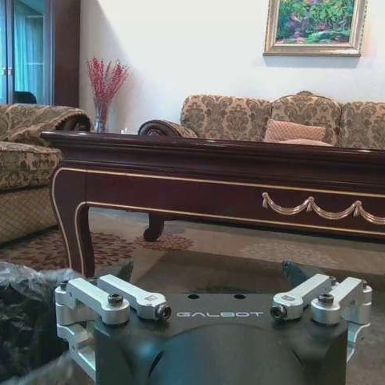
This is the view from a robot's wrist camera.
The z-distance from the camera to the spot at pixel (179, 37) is 9.6 ft.
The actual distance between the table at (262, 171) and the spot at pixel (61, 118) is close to 4.0 ft.
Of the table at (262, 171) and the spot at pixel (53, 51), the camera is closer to the table at (262, 171).
